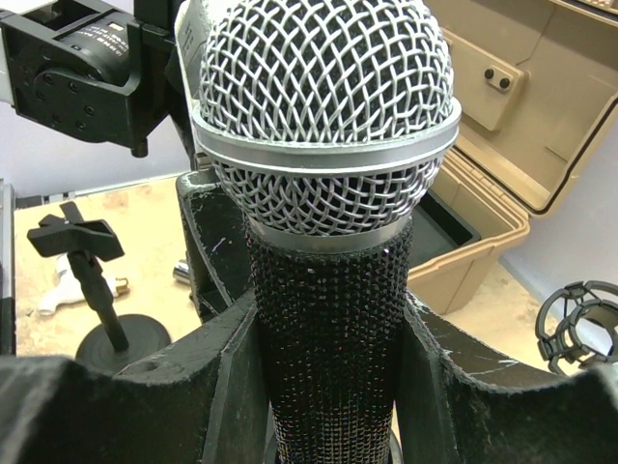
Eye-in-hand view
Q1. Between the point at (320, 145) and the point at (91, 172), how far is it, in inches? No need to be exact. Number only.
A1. 33

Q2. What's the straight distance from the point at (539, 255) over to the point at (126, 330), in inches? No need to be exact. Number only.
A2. 24

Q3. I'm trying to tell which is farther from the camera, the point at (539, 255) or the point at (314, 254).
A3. point at (539, 255)

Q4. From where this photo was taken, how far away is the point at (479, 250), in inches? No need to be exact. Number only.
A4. 19

